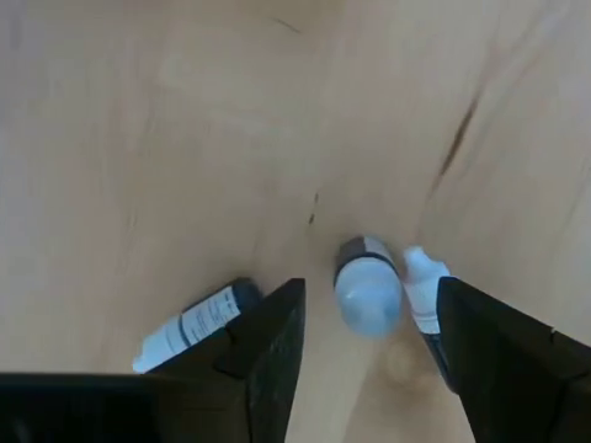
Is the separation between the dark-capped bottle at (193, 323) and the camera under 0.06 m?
No.

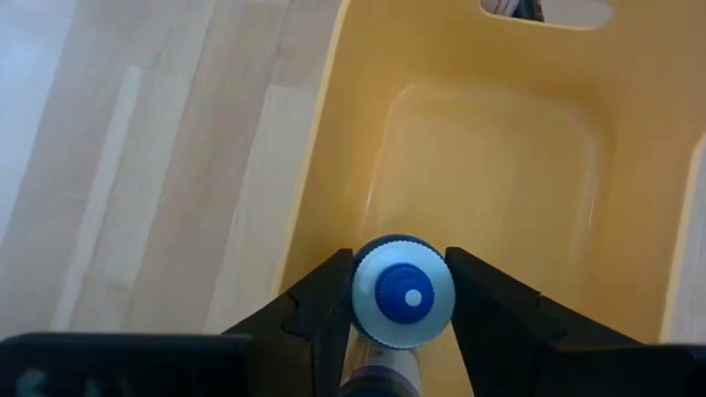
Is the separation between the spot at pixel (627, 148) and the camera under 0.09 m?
No.

